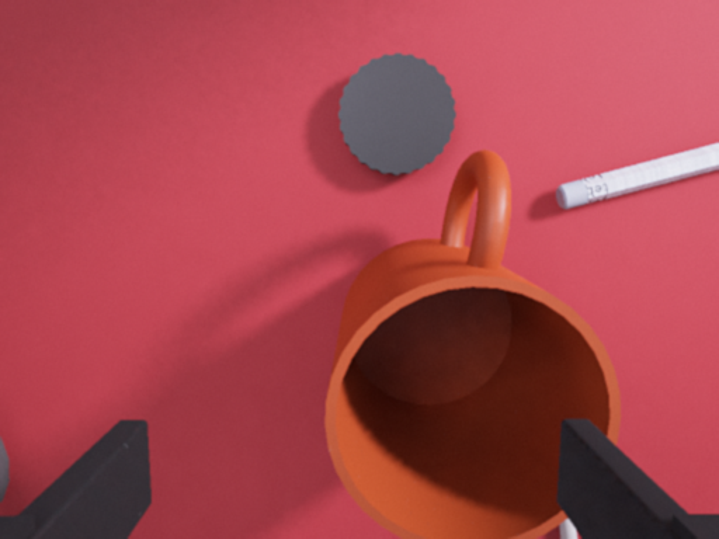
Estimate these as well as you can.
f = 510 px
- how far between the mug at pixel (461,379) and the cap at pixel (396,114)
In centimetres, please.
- about 12.5 centimetres
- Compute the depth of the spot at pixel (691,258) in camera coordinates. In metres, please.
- about 0.238 metres
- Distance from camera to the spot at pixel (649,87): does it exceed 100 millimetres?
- yes
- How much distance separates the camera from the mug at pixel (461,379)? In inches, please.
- about 9.6 inches
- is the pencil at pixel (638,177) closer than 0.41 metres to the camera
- yes
